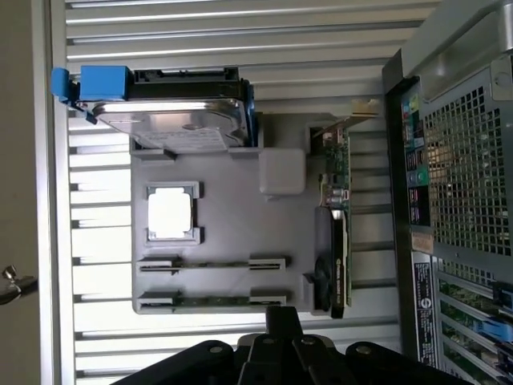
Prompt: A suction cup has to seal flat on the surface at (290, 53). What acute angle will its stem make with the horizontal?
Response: 90°

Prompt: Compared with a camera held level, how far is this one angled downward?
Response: 87°

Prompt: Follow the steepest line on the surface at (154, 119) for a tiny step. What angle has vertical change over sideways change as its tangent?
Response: 87°

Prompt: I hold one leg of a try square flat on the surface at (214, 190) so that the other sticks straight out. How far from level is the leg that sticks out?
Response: 89°

